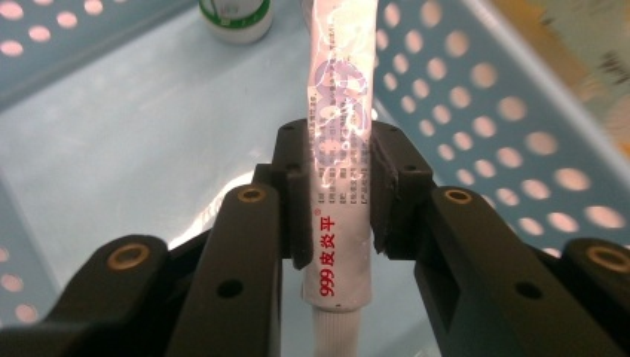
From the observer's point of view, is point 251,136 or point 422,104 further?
point 251,136

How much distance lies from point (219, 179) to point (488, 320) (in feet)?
0.467

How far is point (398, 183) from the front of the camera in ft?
0.264

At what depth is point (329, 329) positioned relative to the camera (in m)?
0.101

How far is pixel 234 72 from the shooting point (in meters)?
0.182

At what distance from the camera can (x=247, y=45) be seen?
186 millimetres

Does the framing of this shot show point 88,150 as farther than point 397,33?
Yes

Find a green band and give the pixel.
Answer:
(236,23)

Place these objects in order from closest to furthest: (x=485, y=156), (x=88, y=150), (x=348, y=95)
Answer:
(x=348, y=95), (x=485, y=156), (x=88, y=150)

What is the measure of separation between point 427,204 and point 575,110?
0.058 meters

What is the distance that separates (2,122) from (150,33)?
9.2 cm

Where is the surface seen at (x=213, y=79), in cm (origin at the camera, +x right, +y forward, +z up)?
(-5.7, 18.1, 5.6)

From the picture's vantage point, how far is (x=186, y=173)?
0.169 m

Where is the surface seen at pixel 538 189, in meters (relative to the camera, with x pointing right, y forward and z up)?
(0.084, 0.120, -0.004)

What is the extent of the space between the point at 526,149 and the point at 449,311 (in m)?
0.075

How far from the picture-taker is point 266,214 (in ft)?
0.238

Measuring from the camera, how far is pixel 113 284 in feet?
0.182

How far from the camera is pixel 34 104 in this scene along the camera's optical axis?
176mm
